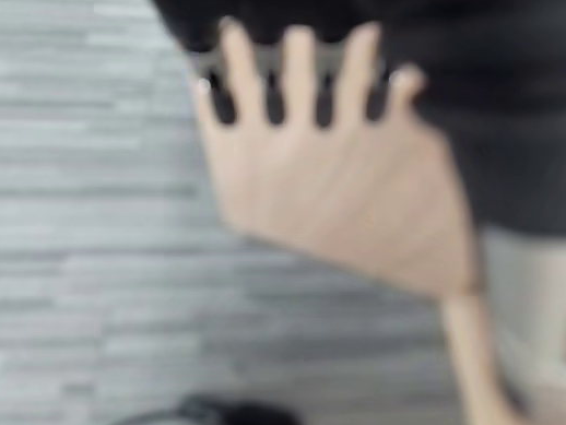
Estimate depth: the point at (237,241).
55.9 centimeters from the camera.
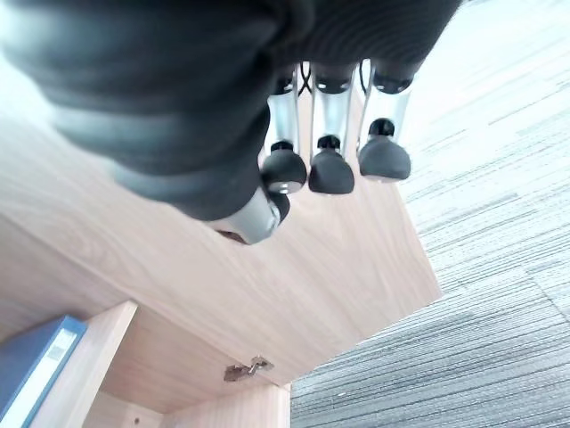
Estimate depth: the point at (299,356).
53.9 centimeters from the camera.
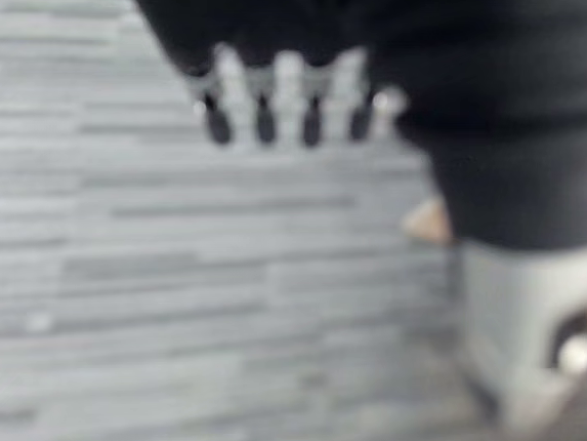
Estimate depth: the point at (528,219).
11.3 centimeters from the camera.
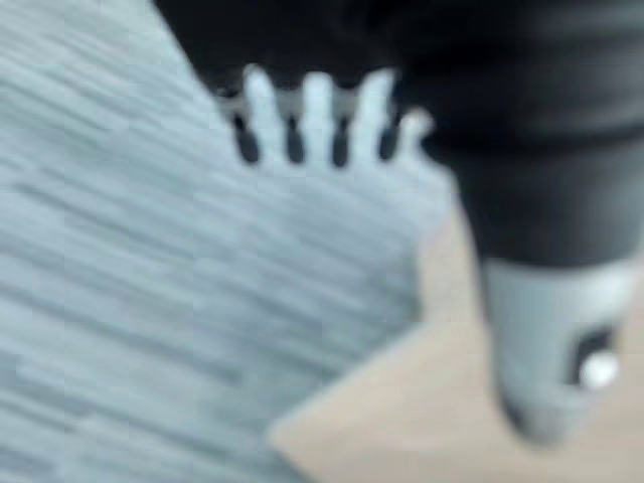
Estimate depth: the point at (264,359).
58.6 centimeters from the camera.
